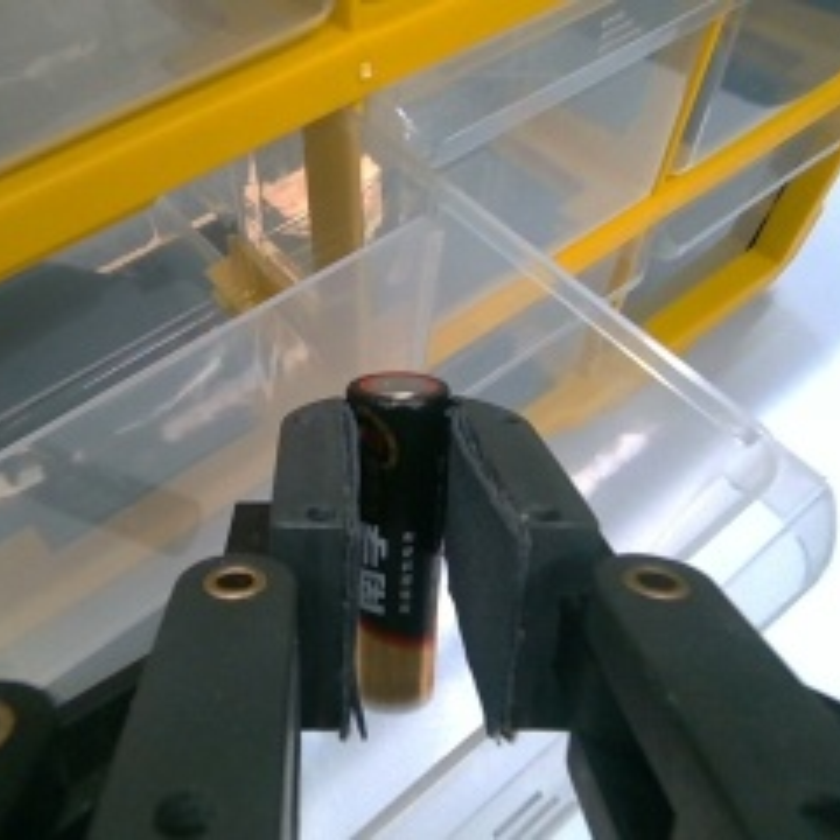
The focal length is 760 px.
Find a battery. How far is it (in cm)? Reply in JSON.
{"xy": [397, 400], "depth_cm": 10.3}
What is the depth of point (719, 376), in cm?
34.5
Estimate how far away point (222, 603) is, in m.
0.069
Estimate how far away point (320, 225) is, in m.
0.169
